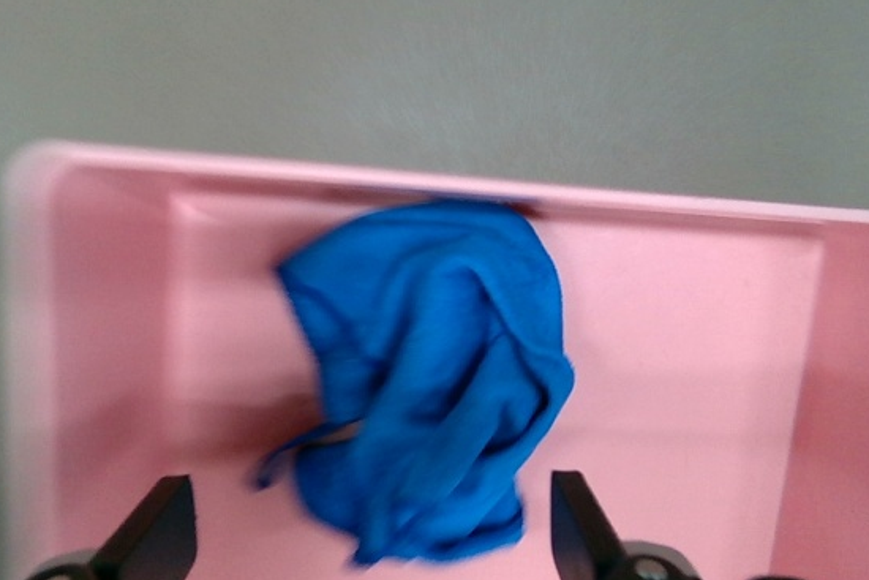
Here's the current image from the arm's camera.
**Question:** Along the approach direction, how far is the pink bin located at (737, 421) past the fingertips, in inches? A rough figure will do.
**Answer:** About 5 inches.

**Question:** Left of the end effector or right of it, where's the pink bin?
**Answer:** Right.

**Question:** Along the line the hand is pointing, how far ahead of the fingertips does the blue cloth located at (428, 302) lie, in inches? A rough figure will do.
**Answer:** About 3 inches.

